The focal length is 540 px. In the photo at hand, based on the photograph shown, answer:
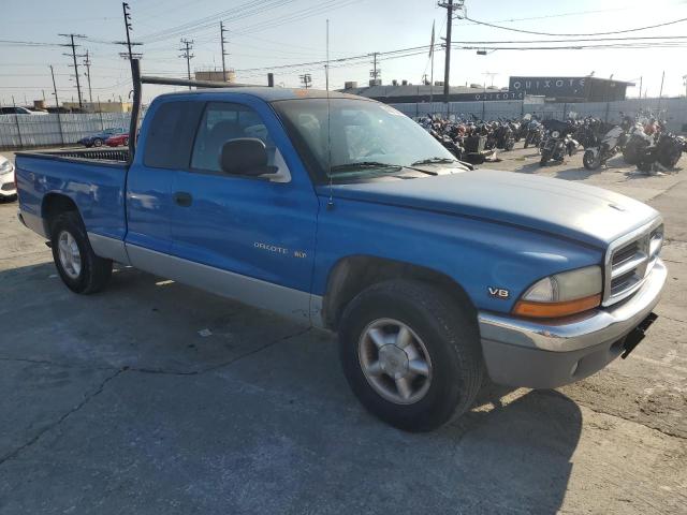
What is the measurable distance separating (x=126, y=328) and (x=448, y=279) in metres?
3.03

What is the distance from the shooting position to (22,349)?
422 centimetres

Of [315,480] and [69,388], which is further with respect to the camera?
[69,388]

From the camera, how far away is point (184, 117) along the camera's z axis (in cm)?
416

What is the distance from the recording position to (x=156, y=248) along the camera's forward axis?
14.0 feet

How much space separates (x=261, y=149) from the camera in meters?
3.28

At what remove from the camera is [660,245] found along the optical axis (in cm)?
355

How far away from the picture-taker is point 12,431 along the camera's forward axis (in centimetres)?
311

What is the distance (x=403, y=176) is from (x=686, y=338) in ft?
9.33

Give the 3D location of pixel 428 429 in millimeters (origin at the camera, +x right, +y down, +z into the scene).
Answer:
(464, 937, 2963)

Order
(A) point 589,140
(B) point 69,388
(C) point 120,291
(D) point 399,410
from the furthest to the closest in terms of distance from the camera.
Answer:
(A) point 589,140, (C) point 120,291, (B) point 69,388, (D) point 399,410

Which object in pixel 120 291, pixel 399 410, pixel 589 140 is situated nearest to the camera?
pixel 399 410

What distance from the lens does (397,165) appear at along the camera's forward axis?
3639 mm

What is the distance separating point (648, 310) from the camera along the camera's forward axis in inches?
117

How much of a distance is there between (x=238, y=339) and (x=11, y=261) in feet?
13.7

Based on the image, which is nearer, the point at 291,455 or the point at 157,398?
the point at 291,455

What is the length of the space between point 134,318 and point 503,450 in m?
3.36

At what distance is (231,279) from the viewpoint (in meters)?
3.75

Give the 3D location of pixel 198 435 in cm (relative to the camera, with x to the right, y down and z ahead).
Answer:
(-82, 100, 308)

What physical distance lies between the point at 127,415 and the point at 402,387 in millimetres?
1659

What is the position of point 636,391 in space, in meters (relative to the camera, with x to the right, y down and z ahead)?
(1.92, 0.88, 3.58)

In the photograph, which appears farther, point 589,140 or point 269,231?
point 589,140

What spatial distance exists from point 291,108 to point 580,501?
2.78 meters
